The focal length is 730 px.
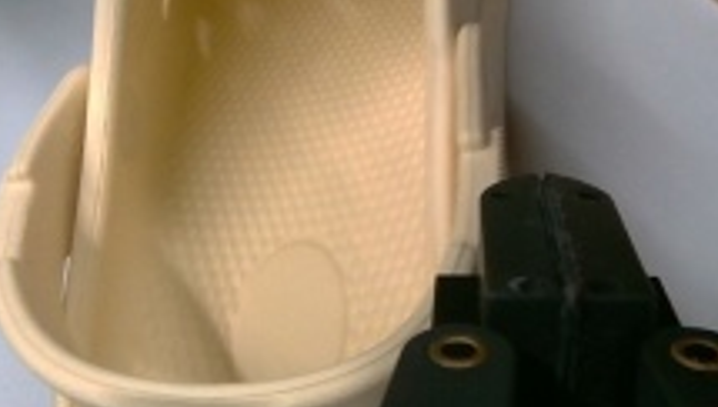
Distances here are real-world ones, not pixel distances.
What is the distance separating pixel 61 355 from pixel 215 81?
0.12 metres

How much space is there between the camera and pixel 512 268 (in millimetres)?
82

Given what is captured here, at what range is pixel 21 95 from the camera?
0.26 metres

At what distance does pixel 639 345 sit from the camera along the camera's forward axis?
75mm

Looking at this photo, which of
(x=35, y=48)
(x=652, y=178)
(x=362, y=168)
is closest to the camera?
(x=652, y=178)

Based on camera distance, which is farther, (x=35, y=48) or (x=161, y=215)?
(x=35, y=48)

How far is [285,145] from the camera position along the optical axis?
0.708 feet

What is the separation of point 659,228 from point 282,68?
0.395 feet

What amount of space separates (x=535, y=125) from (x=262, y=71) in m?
0.08

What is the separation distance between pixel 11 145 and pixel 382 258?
0.13 metres

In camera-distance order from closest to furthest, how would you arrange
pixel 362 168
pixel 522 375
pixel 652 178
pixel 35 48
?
1. pixel 522 375
2. pixel 652 178
3. pixel 362 168
4. pixel 35 48

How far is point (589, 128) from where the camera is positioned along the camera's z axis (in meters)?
0.20

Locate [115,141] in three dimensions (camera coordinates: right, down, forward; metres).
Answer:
(-0.058, -0.015, 0.184)

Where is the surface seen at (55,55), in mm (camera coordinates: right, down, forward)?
(-102, -51, 263)

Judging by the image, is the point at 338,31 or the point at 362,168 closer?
the point at 362,168

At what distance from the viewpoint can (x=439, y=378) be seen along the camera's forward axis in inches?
2.67

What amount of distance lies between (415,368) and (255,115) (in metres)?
0.16

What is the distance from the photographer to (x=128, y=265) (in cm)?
18.7

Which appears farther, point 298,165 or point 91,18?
point 91,18

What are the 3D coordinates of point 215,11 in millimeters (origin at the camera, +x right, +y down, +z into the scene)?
(-42, -58, 225)

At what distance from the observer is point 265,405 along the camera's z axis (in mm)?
110

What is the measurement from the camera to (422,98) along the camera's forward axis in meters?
0.22
